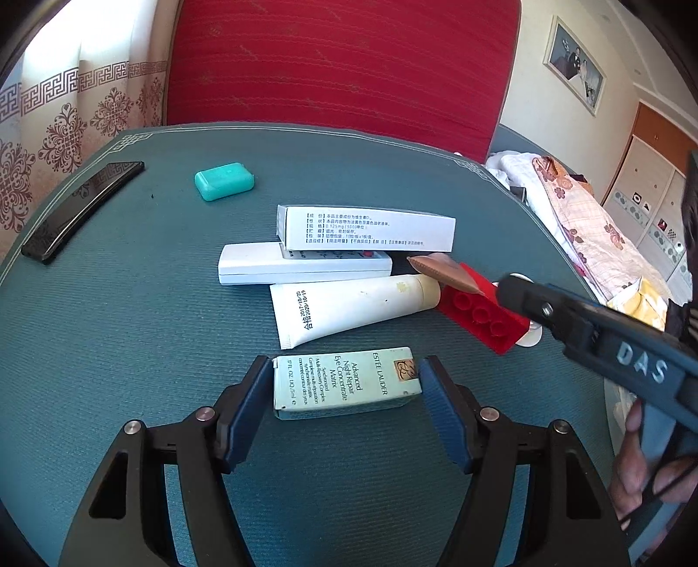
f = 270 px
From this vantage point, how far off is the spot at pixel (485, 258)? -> About 23.9 cm.
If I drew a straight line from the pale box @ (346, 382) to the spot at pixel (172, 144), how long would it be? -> About 39.9 cm.
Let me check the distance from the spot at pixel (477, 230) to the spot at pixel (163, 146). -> About 43.8 cm.
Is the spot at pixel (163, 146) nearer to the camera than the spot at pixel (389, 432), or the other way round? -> The spot at pixel (389, 432).
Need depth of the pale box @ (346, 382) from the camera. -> About 10.9 cm.
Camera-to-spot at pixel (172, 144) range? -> About 28.9 cm.
